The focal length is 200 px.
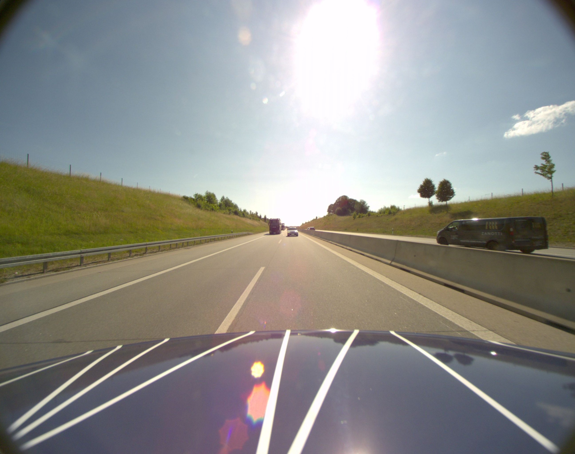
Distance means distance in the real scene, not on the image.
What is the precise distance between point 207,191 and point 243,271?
2300 inches

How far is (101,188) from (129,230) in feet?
34.5

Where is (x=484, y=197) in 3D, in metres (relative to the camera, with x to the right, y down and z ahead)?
(31.07, -4.98, 32.11)

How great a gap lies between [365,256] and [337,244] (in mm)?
6455

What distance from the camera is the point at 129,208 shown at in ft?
73.4

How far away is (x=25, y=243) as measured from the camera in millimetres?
9240

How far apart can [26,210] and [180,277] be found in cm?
1263

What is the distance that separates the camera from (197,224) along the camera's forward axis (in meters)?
29.2

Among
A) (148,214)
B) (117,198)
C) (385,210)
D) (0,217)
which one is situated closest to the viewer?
(0,217)

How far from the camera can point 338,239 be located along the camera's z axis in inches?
667

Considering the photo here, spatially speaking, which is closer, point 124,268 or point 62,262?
point 62,262

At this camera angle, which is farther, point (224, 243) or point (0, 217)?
point (224, 243)

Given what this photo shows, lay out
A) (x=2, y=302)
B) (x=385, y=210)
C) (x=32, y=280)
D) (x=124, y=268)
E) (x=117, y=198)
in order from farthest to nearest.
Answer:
(x=385, y=210) > (x=117, y=198) > (x=124, y=268) > (x=32, y=280) > (x=2, y=302)

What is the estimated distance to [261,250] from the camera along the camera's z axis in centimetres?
1450

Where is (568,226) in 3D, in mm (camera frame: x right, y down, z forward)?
(10865, -118, 7841)

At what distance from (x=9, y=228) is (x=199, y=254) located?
8406mm

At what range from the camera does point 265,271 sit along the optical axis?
7.68 metres

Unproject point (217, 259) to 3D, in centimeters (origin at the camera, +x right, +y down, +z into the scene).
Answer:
(-392, 165, 1113)

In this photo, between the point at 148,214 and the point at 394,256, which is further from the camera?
the point at 148,214

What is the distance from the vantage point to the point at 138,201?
2581cm

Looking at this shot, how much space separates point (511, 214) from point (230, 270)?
29.2 m

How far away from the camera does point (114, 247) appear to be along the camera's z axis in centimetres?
1260

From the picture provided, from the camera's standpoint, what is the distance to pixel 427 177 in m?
41.8
